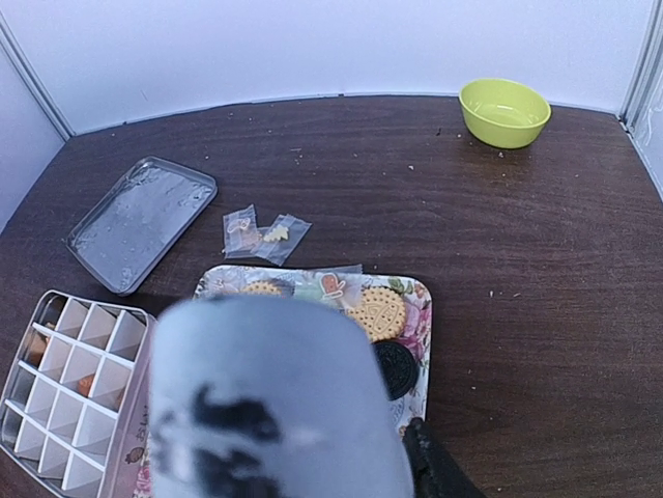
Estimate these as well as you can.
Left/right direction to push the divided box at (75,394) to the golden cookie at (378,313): right.
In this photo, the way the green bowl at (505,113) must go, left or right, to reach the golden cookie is left.
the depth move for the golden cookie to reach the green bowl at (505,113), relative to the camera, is farther
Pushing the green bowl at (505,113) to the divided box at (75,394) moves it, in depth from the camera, closer
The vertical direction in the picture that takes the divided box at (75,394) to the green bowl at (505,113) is up.
